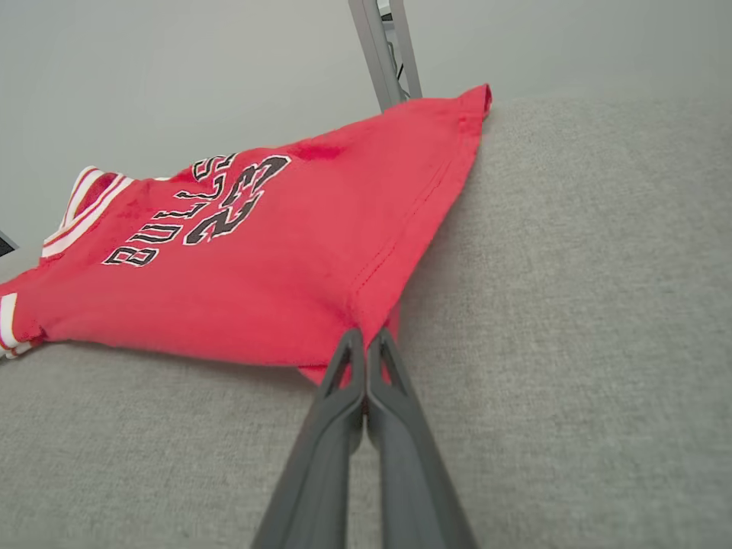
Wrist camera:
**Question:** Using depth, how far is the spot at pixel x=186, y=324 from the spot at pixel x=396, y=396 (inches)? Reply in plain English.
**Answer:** The distance of the spot at pixel x=186, y=324 from the spot at pixel x=396, y=396 is about 6.0 in.

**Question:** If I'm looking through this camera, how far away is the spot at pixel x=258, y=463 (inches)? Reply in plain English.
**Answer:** In this image, the depth of the spot at pixel x=258, y=463 is roughly 5.7 in.

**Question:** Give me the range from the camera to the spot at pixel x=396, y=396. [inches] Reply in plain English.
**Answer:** The range from the camera to the spot at pixel x=396, y=396 is 3.1 in.

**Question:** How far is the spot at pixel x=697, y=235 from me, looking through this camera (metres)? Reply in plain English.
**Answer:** From where the picture was taken, the spot at pixel x=697, y=235 is about 0.154 m away.

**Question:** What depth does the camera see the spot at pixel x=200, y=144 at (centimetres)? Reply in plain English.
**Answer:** The spot at pixel x=200, y=144 lies at roughly 69.3 cm from the camera.

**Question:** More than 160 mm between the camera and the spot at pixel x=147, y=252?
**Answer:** yes

